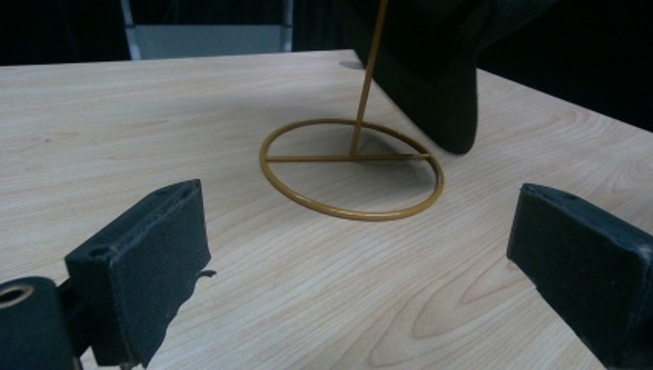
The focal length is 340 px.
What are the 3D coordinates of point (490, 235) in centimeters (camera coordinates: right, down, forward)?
(11.6, 3.5, 23.6)

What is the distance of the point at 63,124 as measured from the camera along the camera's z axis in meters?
0.292

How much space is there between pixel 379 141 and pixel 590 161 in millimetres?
234

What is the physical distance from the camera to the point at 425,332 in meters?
0.168

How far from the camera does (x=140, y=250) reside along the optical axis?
0.209 feet

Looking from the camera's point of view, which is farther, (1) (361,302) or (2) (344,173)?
(2) (344,173)

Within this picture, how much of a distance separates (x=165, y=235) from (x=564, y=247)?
8.8cm

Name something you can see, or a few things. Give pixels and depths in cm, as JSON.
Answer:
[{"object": "stem", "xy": [365, 85], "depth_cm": 25.6}]

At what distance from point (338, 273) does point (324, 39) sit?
2.457 metres

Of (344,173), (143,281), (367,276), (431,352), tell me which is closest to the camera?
(143,281)

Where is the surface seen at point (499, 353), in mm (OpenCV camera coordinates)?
(85, 82, 163)

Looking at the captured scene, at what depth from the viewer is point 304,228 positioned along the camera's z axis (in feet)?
0.717

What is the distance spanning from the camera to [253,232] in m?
0.211

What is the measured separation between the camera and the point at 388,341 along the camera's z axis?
0.529ft

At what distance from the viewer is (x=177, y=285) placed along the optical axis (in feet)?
0.251

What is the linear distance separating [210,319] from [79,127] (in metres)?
0.239

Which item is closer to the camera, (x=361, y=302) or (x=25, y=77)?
(x=361, y=302)

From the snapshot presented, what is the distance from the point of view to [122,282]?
5.9 centimetres
